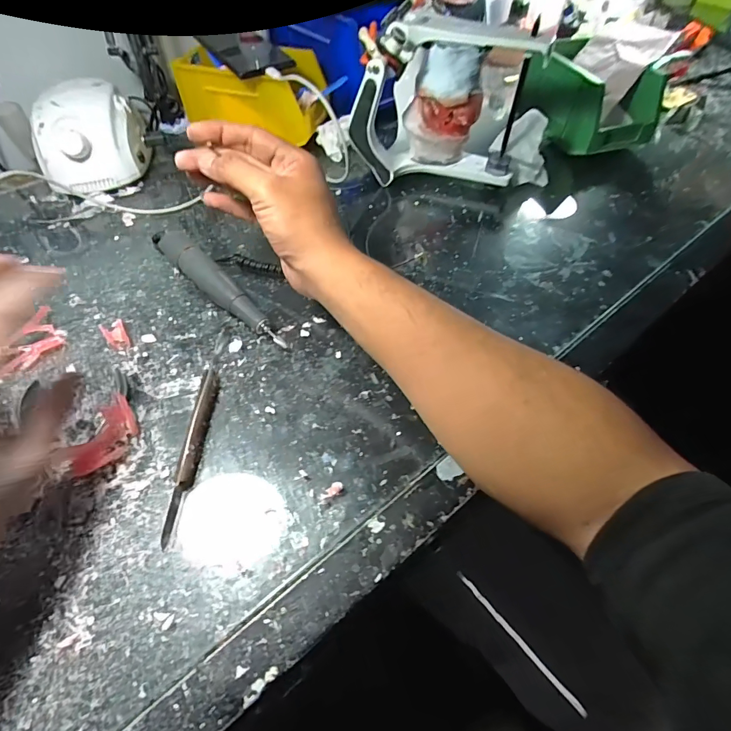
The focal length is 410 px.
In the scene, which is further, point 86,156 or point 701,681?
point 86,156

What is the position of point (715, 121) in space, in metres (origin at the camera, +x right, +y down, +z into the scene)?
(0.553, -0.385, 0.650)

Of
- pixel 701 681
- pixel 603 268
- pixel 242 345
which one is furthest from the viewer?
pixel 603 268

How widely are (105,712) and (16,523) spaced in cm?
12.8

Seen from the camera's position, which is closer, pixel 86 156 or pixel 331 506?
pixel 331 506

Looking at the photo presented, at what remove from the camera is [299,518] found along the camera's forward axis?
0.879 feet

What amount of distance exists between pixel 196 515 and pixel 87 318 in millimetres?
222

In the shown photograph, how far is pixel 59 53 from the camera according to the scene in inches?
19.28

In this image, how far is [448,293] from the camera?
395mm

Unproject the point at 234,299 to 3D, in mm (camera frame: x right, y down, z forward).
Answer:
(-115, -58, 360)

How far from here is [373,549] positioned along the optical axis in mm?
257

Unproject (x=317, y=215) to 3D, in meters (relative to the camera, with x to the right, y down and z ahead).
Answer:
(-0.033, -0.104, 0.285)

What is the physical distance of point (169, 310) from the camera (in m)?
0.38

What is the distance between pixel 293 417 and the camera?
0.31 m

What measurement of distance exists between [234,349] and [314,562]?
18.3 centimetres

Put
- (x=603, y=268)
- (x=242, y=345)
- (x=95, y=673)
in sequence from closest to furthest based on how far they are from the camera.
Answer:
(x=95, y=673)
(x=242, y=345)
(x=603, y=268)

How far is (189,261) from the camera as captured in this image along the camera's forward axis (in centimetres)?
37.9

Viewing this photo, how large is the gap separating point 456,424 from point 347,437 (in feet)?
0.28

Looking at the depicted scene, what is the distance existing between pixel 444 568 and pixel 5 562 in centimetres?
38.0

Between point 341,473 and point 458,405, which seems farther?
point 341,473

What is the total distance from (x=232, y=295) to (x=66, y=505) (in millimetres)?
195

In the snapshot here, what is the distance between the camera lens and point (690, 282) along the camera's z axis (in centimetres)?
41.2

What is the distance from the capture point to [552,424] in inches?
9.07
